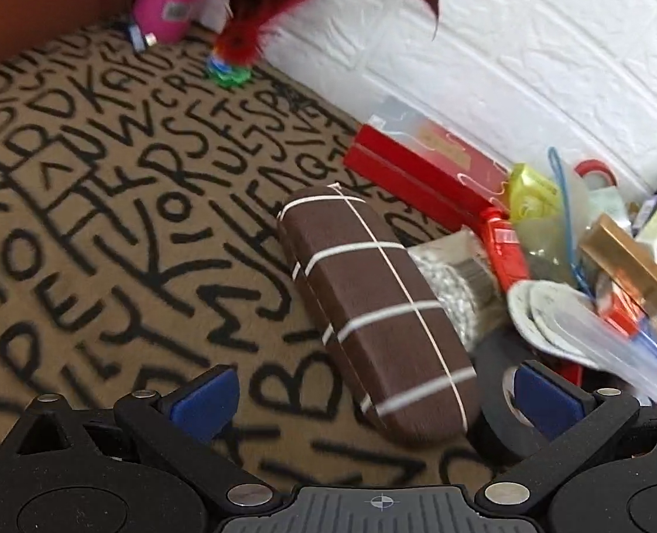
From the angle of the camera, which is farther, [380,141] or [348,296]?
[380,141]

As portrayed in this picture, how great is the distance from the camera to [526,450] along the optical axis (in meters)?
0.207

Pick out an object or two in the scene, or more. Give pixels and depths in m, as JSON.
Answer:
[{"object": "flat red box", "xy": [420, 170], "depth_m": 0.331}]

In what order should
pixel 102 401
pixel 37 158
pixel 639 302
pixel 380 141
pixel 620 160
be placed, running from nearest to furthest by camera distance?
1. pixel 102 401
2. pixel 37 158
3. pixel 639 302
4. pixel 380 141
5. pixel 620 160

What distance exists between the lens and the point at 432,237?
0.332 meters

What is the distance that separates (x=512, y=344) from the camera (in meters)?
0.251

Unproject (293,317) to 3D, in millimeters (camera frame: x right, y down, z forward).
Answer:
(-18, 27, 229)

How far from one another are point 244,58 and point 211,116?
3.02 inches

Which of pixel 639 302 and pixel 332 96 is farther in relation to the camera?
pixel 332 96

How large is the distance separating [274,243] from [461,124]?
9.91 inches

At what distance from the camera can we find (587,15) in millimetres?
294

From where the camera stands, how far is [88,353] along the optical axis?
0.168m

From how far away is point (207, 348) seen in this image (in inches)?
7.71

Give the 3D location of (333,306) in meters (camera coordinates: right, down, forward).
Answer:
(0.002, 0.019, 0.206)

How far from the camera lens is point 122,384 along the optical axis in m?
0.167

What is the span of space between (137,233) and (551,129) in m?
0.370

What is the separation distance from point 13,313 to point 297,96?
31.9 centimetres

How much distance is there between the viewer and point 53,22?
0.265m
